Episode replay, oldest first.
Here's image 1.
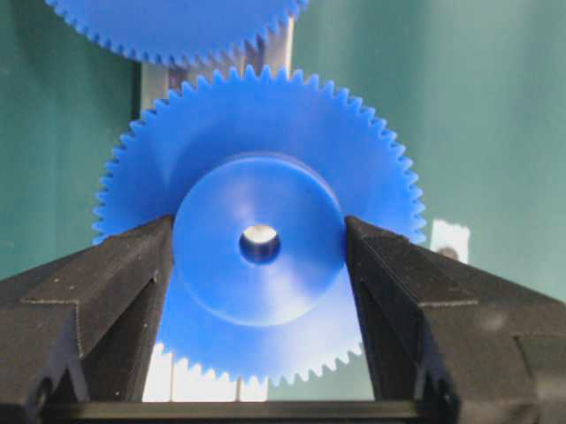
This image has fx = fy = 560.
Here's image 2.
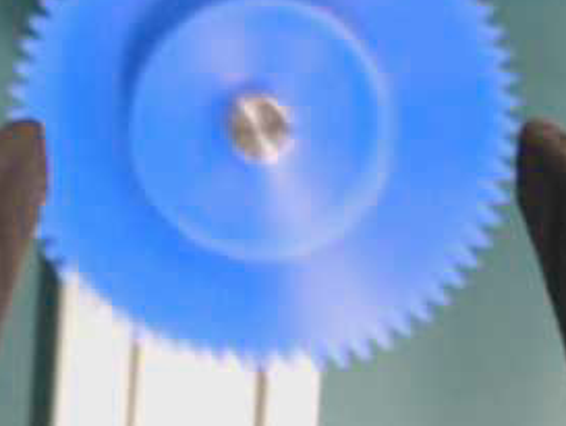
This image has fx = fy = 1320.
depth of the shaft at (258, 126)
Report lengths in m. 0.222
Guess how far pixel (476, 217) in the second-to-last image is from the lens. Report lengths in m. 0.242
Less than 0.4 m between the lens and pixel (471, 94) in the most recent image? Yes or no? Yes.
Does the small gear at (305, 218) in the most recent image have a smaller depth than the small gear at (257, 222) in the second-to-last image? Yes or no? No.
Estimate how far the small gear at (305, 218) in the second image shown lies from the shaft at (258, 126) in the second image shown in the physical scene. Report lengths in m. 0.018
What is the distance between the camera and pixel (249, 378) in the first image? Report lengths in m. 0.174
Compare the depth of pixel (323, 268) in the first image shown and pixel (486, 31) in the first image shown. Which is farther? pixel (486, 31) in the first image shown
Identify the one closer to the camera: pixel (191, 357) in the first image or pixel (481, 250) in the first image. pixel (191, 357) in the first image
